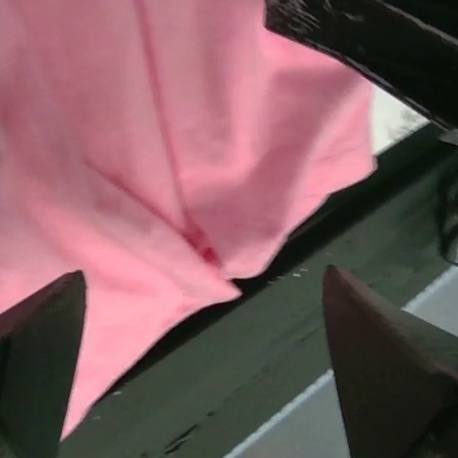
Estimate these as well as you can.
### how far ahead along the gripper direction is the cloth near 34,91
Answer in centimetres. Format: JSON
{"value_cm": 5.6}

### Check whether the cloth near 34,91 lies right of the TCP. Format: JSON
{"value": false}

